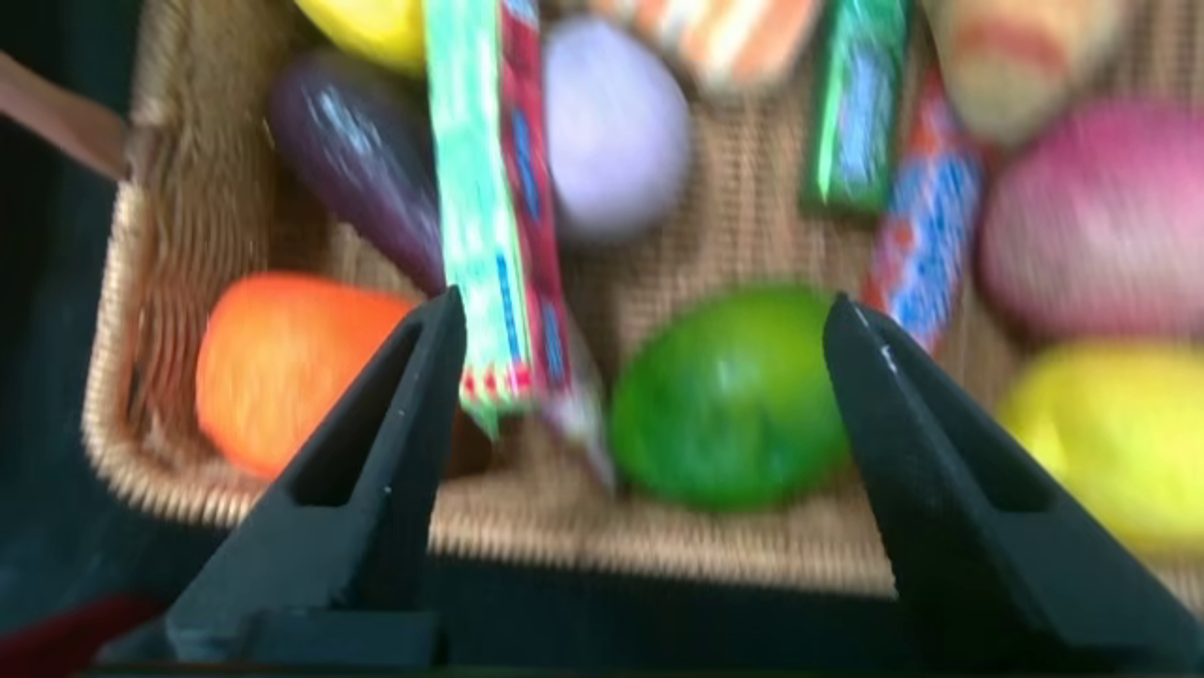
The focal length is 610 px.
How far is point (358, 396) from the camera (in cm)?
9.2
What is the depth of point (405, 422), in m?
0.087
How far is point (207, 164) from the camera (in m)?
0.181
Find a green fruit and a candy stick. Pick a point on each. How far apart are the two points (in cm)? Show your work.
Green fruit: pixel (732, 394), depth ≈ 16.6 cm
Candy stick: pixel (486, 208), depth ≈ 16.1 cm
Offset across the image ≈ 8.2 cm
Depth offset = 16.6 − 16.1 = 0.5 cm
Total distance = √(offset across the image² + depth offset²) = √(8.2² + 0.5²) = 8.2 cm
